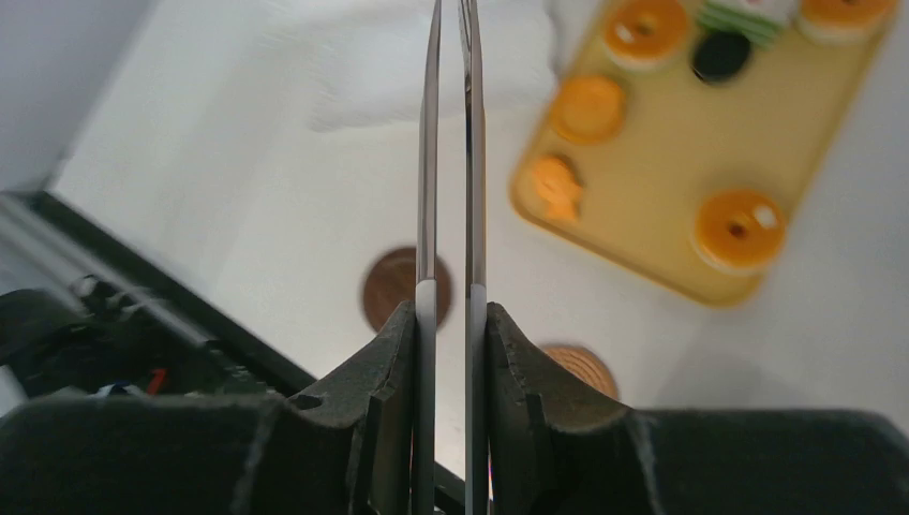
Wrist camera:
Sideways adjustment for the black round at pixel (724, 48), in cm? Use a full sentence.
Measured sideways from the fingers, the position of the black round at pixel (724, 48) is 23.0 cm to the right.
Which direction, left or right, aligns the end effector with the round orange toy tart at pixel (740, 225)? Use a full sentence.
To grasp the round orange toy tart at pixel (740, 225), the jaws have to slide right.
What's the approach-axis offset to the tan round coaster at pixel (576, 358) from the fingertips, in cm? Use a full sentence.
The approach-axis offset between the TCP and the tan round coaster at pixel (576, 358) is 9.9 cm.
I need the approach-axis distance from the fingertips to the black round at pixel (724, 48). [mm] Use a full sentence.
To be level with the black round at pixel (724, 48), the gripper must still advance 304 mm.
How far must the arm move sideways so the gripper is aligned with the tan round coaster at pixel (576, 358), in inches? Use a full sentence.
To line the gripper up with the tan round coaster at pixel (576, 358), it needs to move 4.0 in to the right.
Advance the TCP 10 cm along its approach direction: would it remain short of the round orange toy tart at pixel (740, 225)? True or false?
true
